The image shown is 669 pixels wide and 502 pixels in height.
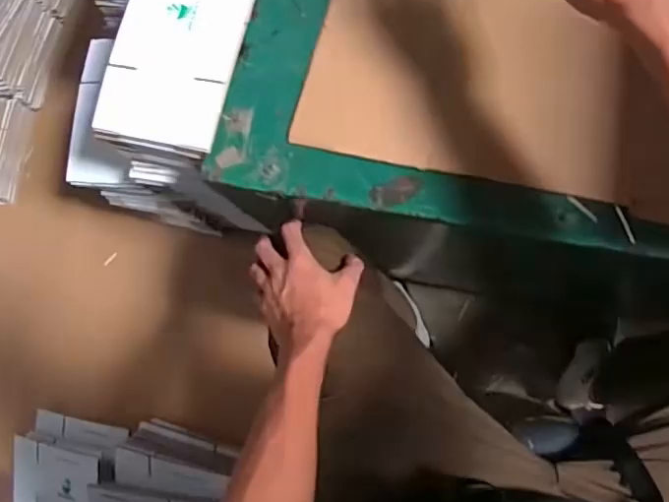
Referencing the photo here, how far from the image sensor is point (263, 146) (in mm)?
603

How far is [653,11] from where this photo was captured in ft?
1.110

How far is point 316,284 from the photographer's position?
642 millimetres

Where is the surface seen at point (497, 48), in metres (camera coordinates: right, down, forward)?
(0.160, -0.205, 0.569)

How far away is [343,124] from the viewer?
0.585 meters

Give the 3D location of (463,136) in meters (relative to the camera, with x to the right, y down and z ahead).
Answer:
(0.124, -0.110, 0.566)

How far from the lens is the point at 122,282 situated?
1.178 meters

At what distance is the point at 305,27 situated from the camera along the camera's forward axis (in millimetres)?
626

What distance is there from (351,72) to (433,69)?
0.275ft

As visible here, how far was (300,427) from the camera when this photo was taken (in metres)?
0.512

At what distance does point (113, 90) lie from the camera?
0.619 meters

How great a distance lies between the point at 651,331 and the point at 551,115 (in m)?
0.716

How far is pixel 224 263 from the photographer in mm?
1173

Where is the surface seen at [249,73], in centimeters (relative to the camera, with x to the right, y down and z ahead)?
(-9.6, -18.7, 62.8)
